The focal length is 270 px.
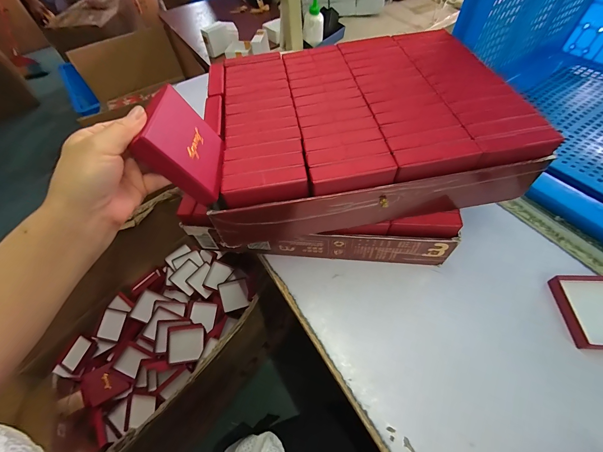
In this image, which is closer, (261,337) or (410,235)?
(410,235)

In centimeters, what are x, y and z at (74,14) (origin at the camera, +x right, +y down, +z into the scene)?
(-146.9, -136.9, 177.5)

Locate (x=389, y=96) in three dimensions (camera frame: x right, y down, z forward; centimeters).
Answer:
(11.4, -17.0, 35.8)

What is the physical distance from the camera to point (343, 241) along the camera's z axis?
1.285 feet

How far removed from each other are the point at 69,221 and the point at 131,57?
132.2 centimetres

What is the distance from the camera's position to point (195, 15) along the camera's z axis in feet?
3.880

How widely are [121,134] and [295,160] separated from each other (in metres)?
0.160

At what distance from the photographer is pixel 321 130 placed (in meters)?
0.322

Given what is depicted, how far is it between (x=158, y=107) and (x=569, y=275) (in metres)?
0.548

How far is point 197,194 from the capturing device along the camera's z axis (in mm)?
283

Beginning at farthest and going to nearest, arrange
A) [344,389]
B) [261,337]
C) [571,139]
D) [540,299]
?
[261,337]
[571,139]
[540,299]
[344,389]

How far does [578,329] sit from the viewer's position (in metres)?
0.343

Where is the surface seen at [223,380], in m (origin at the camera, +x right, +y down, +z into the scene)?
(-0.205, 0.408, 0.722)

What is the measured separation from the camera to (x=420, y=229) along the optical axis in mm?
361

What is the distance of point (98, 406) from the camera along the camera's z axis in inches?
30.22

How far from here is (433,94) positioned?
1.152ft

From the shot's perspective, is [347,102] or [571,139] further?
[571,139]

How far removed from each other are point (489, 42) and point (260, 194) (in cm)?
55.4

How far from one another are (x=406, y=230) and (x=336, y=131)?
0.525 feet

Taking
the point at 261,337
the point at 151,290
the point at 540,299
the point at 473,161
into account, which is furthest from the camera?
the point at 151,290

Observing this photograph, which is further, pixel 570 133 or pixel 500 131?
pixel 570 133

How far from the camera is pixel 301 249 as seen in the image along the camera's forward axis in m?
0.423

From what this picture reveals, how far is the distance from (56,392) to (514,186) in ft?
3.743
